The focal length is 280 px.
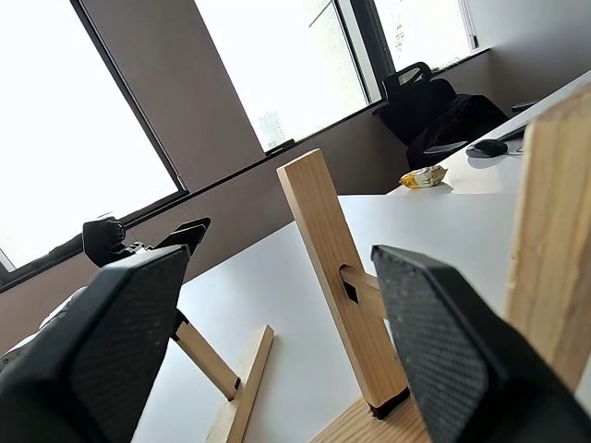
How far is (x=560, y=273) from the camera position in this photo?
0.083m

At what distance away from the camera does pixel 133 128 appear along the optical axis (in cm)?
142.4

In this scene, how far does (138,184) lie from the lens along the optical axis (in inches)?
57.95

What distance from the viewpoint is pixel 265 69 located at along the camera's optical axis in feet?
5.409

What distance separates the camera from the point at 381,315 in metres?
0.189

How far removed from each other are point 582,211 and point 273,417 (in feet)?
1.050

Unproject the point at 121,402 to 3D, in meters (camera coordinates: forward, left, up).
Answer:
(0.066, 0.039, -0.039)

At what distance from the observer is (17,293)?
1.261m

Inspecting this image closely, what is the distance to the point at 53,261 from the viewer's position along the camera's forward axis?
131.0 centimetres

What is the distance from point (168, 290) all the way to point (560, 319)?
0.124m

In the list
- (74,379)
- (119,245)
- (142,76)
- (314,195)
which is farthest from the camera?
(142,76)

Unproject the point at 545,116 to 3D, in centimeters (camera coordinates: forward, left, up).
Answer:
(7.3, -6.8, 3.2)

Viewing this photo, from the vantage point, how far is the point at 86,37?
51.45 inches

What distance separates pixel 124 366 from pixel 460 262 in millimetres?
438

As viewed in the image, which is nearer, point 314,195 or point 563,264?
point 563,264

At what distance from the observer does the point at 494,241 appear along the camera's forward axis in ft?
1.340

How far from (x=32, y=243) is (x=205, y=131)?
3.292ft

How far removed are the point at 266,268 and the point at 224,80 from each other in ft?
3.918

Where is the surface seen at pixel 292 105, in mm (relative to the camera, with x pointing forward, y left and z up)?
(1732, -36, 816)

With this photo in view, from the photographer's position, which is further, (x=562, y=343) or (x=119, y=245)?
(x=119, y=245)

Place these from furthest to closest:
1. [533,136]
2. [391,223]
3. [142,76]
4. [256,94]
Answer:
1. [256,94]
2. [142,76]
3. [391,223]
4. [533,136]

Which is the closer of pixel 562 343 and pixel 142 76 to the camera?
pixel 562 343

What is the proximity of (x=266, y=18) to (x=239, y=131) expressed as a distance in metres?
0.714
